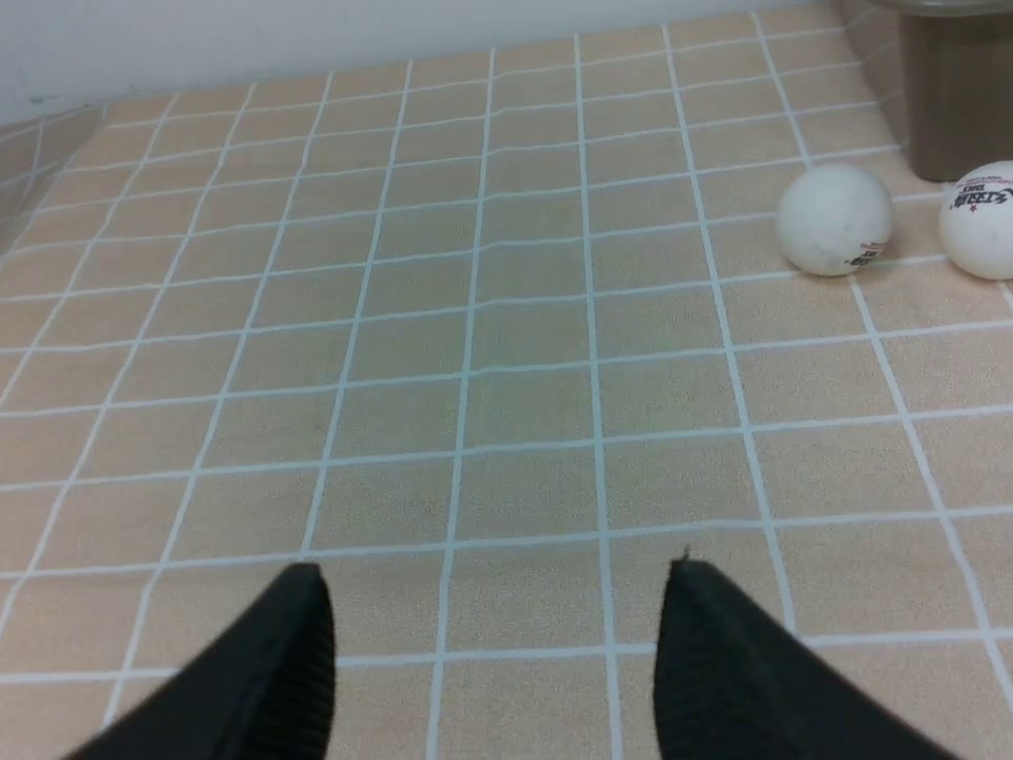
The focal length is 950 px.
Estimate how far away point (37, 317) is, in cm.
42.7
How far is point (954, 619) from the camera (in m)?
0.251
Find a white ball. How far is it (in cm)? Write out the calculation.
Pixel: (1004, 212)
Opposite edges: (1004, 162), (1004, 279)
Span in pixels = 279 - 162 = 117 px
Physical span: about 4.0 cm
Distance from the camera = focal length * physical span / span in pixels = 950 * 4.0 / 117 = 32.5 cm
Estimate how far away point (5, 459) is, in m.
0.361
